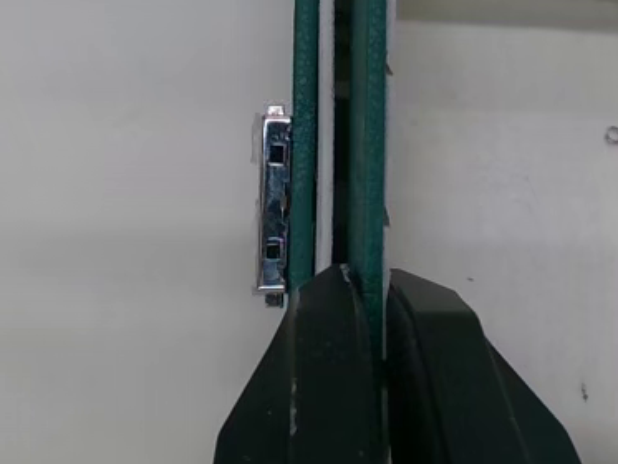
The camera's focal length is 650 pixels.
**What's the distance to point (497, 62) from the camera position (inches)?**
4.8

**Which one's further back, point (595, 196) or point (366, 239)?**
point (595, 196)

**Tell me how far into the scene point (471, 423) sits, measured from the camera. Use inches.**
2.5

**What is the depth value of point (473, 151) (inches)?**
4.7

**For this image, determine the depth of point (567, 330). Use inches.**
4.6

**So how far away from us is point (600, 284) in this picture (inches)?**
4.6

**How far apart are point (497, 62) and point (595, 196) in real space, point to point (inches)?**
1.2

